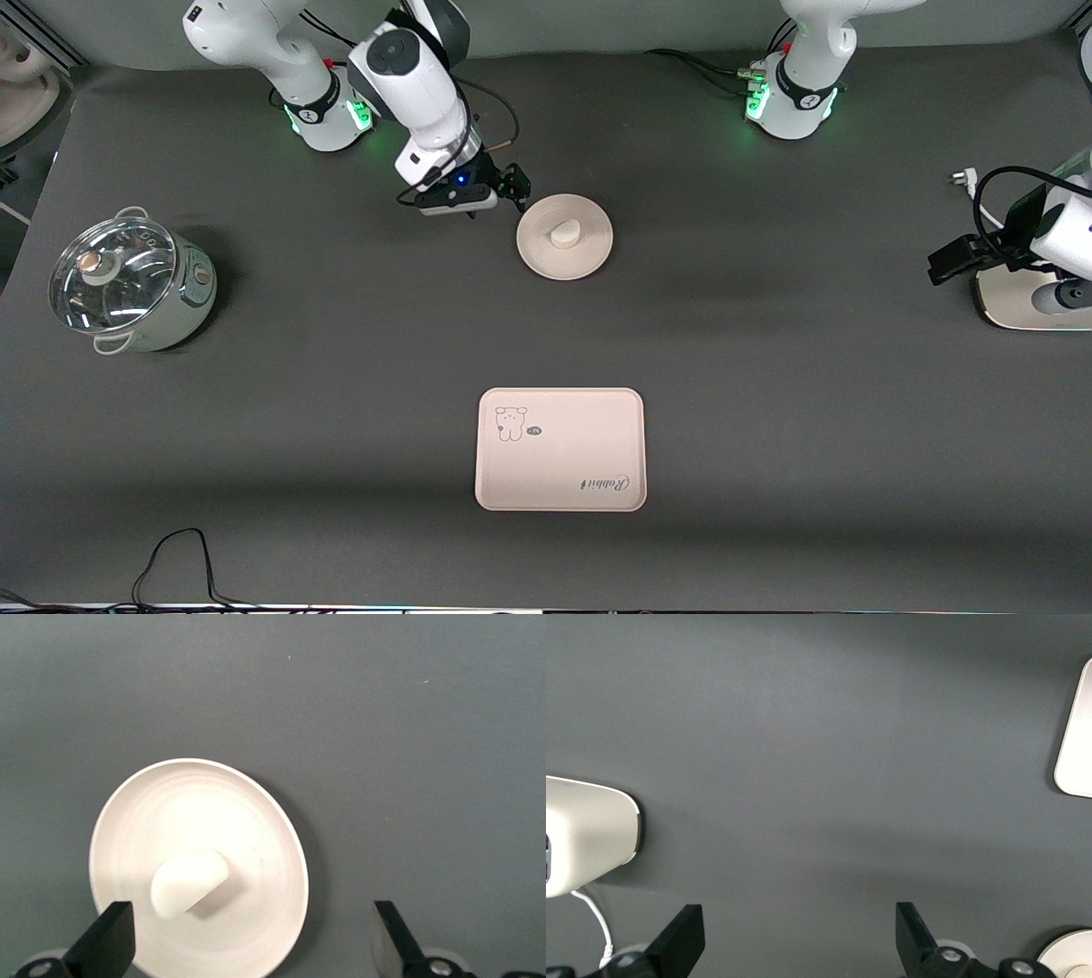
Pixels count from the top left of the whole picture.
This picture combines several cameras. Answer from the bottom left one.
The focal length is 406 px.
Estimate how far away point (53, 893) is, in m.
0.401
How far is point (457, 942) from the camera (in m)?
0.311
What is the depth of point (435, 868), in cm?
31.2
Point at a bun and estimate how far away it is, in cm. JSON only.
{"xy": [186, 884], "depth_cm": 30.8}
